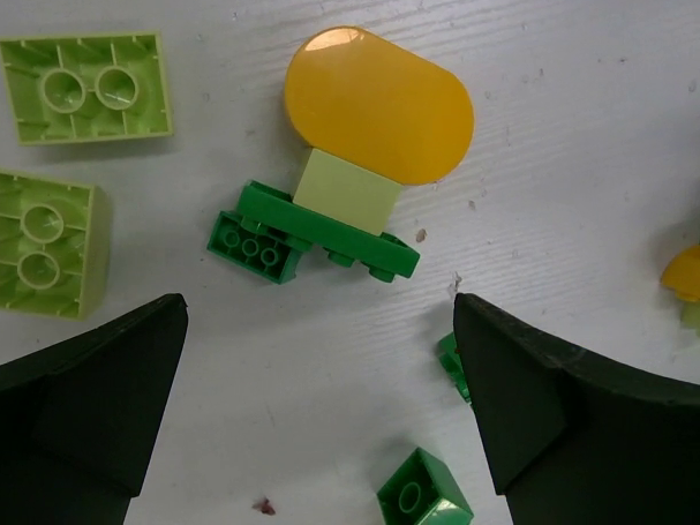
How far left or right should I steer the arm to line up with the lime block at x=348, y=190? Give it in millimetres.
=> 11 mm right.
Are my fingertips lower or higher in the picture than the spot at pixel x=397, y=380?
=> Higher.
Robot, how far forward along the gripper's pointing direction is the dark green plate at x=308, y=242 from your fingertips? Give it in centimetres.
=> 1.7 cm.
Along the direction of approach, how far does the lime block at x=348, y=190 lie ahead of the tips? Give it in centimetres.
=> 2.7 cm.
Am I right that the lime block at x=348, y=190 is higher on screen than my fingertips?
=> Yes.
